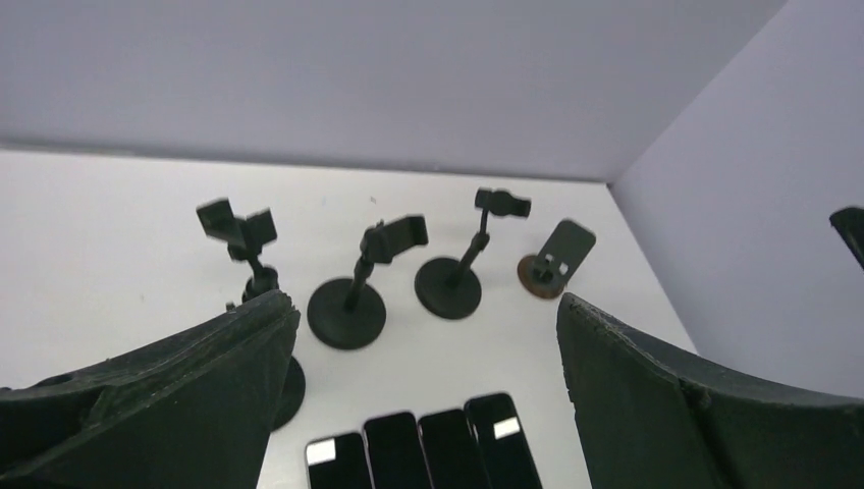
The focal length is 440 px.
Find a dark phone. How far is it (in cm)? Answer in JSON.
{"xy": [454, 460], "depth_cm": 56.6}
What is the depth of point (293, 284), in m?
0.641
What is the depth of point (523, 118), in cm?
81.9
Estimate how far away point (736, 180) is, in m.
0.805
